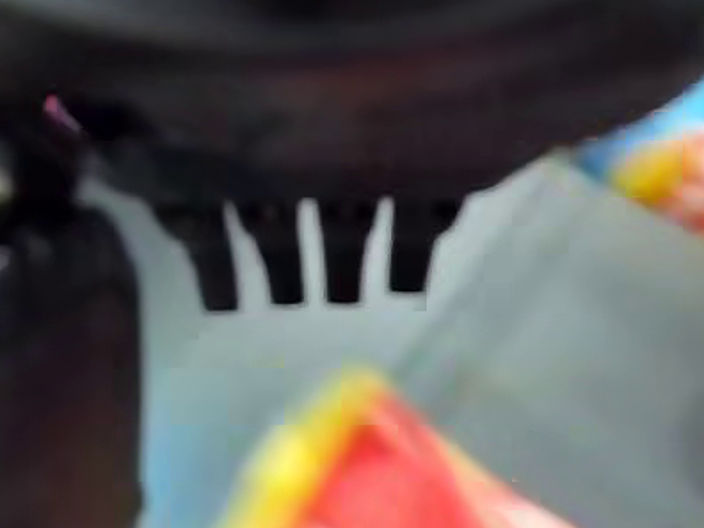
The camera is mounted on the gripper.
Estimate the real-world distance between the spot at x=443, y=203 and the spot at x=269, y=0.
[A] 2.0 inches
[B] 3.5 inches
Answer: A
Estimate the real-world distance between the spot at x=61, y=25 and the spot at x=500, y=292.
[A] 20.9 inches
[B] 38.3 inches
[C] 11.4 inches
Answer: C
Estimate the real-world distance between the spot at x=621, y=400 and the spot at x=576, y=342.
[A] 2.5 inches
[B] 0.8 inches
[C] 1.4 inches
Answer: C
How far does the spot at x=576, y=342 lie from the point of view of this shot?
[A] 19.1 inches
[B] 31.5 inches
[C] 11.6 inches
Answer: C
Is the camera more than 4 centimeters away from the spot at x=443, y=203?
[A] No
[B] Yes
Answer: B
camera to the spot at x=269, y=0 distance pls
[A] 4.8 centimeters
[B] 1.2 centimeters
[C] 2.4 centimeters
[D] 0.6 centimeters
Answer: A
